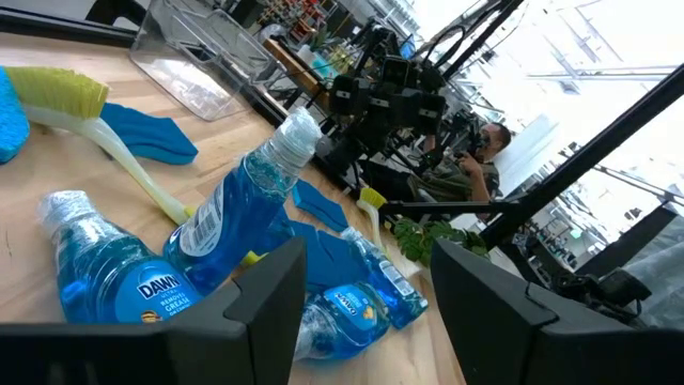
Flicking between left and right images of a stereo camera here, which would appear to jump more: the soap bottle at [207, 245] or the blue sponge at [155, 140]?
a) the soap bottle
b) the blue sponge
a

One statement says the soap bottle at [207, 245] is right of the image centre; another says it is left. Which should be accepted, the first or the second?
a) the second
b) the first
a

